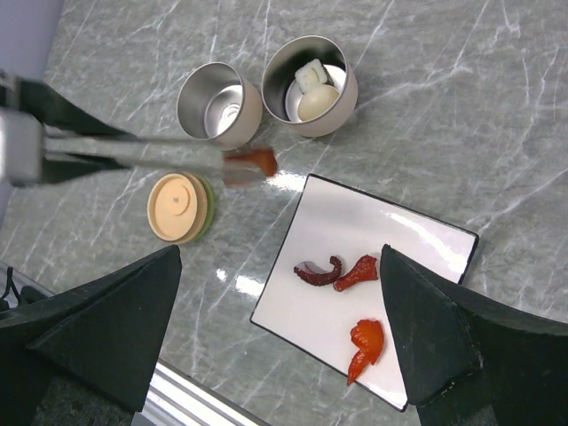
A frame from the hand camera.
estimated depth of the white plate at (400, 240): 41.0 cm.
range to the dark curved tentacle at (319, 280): 43.9 cm.
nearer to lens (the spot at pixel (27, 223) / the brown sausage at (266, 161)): The brown sausage at (266, 161).
